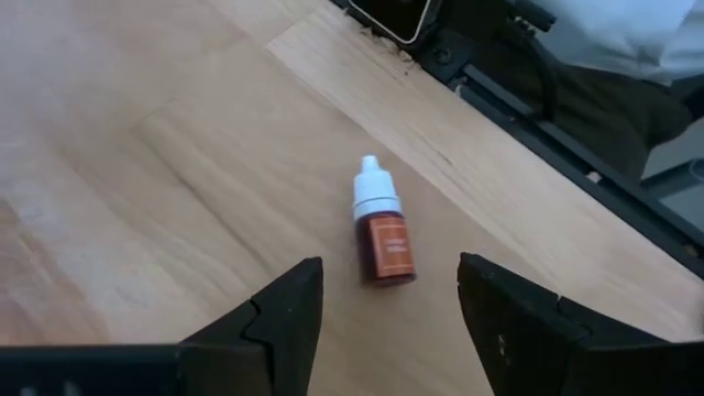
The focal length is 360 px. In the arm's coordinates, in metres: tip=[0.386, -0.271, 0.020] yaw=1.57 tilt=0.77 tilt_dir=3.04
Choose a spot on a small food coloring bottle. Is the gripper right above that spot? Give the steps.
Small food coloring bottle: pixel (383, 233)
Going straight down, the gripper lands at: (384, 268)
Offset right in the picture ≈ 0.000 m
Offset up in the picture ≈ 0.012 m
Picture right, in the arm's axes = (cos(yaw), sin(yaw)) = (cos(1.57), sin(1.57)) = (0.001, 1.000)
Picture up, in the arm's axes = (-sin(yaw), cos(yaw)) = (-1.000, 0.001)
Move = offset right · picture right + offset up · picture up = 0.000 · (0.001, 1.000) + 0.012 · (-1.000, 0.001) = (-0.012, 0.000) m
Target = tip + move = (0.386, -0.271) + (-0.012, 0.000) = (0.374, -0.271) m
Length of the move = √((-0.012)² + 0.000²) = 0.012 m
Lined up (within 0.02 m)? 0.012 < 0.02, so yes
